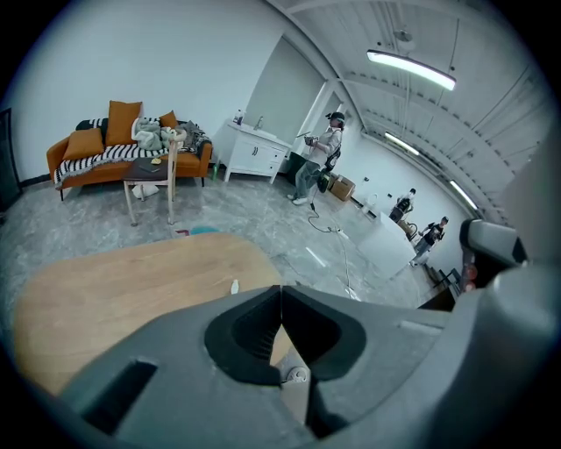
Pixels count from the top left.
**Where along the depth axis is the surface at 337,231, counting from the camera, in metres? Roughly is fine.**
2.13 metres, roughly.

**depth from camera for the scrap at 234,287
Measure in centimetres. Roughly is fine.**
The camera is 37 centimetres from the scrap at 234,287.

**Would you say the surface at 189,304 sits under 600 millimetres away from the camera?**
yes

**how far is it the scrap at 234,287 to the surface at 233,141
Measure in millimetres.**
Best guess: 1779 millimetres.

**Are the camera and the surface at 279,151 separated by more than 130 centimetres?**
yes

